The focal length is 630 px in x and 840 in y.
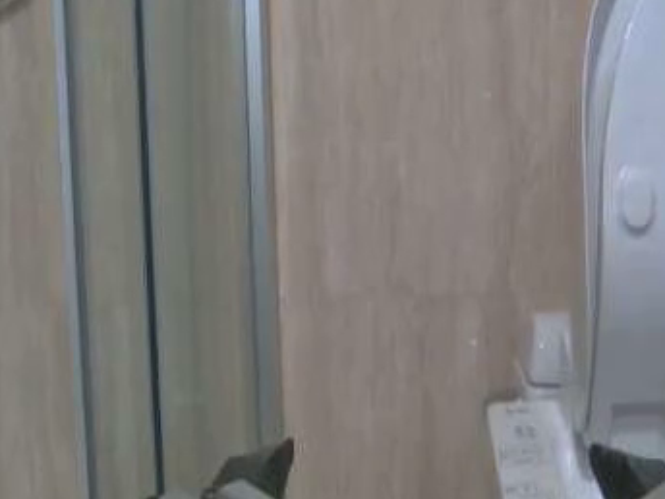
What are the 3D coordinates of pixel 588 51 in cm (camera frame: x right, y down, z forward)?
(27.2, -15.8, 64.1)

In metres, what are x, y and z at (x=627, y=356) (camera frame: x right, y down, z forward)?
(0.287, 0.079, 0.580)

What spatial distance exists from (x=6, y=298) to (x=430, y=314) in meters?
0.65

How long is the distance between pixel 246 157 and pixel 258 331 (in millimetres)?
192

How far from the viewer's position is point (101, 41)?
576 mm

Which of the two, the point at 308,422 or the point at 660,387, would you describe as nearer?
the point at 660,387

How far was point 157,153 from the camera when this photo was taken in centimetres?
62.1

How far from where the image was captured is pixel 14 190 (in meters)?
1.03

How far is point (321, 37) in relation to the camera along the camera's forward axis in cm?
98.6

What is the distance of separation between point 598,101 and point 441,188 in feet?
1.20

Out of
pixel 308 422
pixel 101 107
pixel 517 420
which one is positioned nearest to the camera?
pixel 101 107

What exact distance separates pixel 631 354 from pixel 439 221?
0.42 m

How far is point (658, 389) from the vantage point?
579mm

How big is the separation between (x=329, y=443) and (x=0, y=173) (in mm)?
587

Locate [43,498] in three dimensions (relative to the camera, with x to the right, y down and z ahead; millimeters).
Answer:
(-442, 290, 1033)

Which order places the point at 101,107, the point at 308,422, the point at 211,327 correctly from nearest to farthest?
the point at 101,107 < the point at 211,327 < the point at 308,422

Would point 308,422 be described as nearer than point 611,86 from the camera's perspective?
No

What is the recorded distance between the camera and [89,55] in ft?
1.86

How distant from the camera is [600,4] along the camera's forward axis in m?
0.65

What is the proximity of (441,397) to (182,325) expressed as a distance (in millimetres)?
412

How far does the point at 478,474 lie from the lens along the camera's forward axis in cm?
93.9

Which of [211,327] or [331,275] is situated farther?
[331,275]

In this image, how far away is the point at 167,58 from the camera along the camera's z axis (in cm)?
70.6
